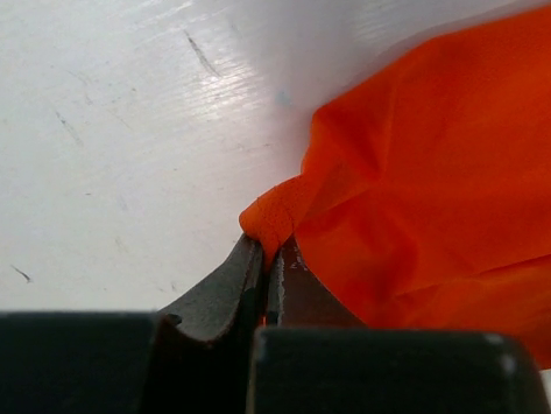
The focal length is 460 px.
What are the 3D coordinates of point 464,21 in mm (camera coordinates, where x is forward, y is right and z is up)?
(146, 63, 62)

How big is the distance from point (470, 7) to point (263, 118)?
0.081 metres

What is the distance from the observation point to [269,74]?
163mm

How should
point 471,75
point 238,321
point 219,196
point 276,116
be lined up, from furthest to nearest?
point 219,196, point 276,116, point 471,75, point 238,321

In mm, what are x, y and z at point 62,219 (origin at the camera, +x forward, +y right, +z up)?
(218, -100, -6)

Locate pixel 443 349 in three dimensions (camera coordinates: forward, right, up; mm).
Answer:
(33, 12, -10)

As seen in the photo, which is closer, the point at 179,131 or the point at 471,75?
the point at 471,75

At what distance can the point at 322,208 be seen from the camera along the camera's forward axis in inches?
6.93

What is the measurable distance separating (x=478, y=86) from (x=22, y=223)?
8.22 inches

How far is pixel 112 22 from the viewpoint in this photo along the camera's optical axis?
0.503ft

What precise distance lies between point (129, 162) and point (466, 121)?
0.445 feet

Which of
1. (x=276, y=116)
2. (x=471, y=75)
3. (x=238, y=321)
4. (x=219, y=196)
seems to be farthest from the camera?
(x=219, y=196)

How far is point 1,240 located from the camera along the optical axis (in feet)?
0.756

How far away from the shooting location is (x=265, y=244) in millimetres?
126

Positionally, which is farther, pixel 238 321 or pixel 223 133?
pixel 223 133

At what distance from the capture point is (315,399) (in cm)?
3.1

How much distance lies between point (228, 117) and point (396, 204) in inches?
3.09

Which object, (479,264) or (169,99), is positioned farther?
(479,264)

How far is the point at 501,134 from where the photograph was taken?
0.167 metres

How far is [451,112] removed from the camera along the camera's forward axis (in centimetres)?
16.2

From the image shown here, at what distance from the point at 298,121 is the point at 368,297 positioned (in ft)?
0.312

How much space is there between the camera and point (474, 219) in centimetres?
19.4

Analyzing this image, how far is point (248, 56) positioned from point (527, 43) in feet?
0.309
